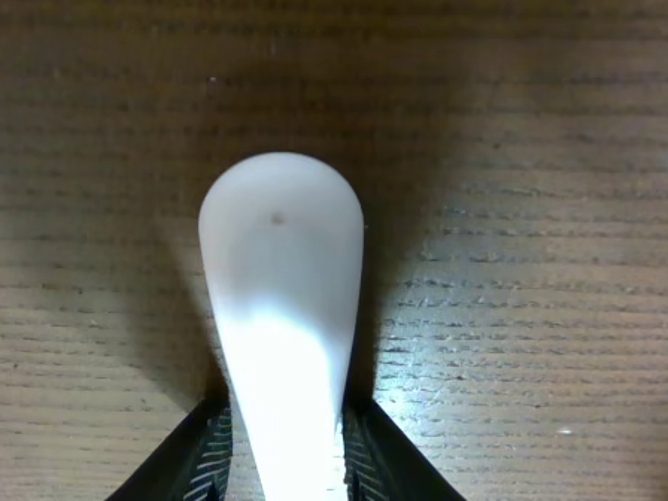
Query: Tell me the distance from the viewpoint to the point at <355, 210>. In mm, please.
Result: 67
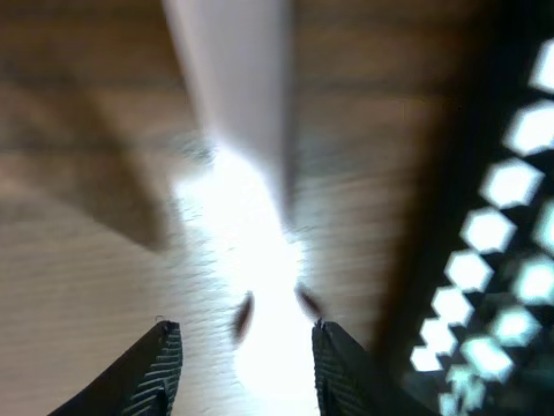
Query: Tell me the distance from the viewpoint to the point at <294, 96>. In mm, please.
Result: 86
